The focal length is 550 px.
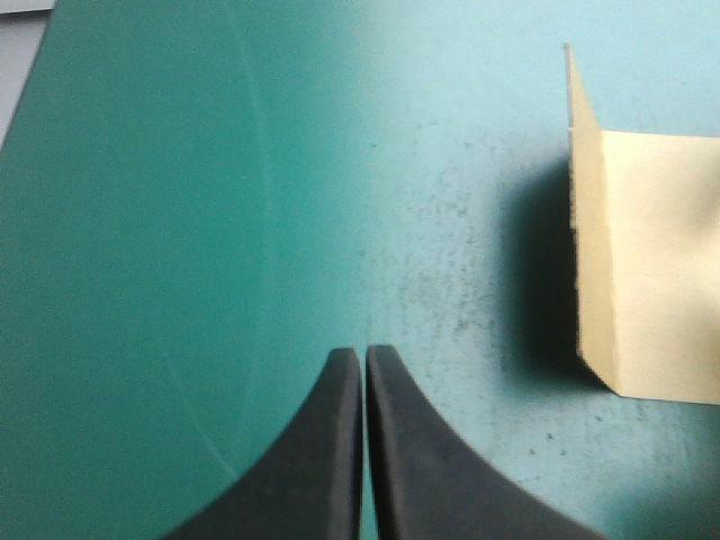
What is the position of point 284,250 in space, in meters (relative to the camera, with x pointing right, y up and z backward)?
(-0.046, -0.005, -0.356)

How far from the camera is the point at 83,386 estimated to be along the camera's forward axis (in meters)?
0.325

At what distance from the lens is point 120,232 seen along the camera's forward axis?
36.3 cm

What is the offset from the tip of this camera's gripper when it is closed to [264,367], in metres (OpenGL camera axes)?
(-0.055, -0.042, -0.207)

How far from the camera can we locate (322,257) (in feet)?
1.159

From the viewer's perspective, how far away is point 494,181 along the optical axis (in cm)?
37.1

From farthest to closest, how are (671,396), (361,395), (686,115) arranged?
(686,115) → (671,396) → (361,395)

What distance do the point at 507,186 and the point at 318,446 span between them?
31.6 centimetres

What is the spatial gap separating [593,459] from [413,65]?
0.930ft

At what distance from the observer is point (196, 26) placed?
1.412ft

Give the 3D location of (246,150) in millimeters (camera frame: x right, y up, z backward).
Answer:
(-75, 64, -386)

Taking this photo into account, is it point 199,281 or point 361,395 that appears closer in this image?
point 361,395

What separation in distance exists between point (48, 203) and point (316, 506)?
371mm

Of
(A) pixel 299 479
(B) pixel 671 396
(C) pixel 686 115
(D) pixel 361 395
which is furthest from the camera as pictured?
(C) pixel 686 115

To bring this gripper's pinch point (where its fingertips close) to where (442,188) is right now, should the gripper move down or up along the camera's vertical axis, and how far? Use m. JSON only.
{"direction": "up", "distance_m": 0.068}

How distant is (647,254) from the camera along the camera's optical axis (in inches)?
13.69

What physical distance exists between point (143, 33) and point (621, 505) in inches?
17.49

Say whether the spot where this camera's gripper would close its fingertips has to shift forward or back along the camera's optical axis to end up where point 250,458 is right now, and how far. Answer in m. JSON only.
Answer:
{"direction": "forward", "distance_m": 0.188}

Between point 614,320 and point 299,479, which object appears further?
point 614,320

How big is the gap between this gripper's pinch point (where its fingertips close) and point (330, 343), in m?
0.214

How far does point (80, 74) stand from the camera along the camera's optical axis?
41.4 cm

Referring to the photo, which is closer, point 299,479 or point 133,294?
point 299,479

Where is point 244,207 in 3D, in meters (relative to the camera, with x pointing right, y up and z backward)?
(-0.073, 0.023, -0.368)

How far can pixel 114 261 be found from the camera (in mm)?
355

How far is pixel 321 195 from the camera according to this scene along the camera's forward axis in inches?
14.59

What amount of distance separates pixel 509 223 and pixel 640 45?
17.9cm

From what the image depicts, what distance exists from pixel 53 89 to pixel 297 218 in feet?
0.688
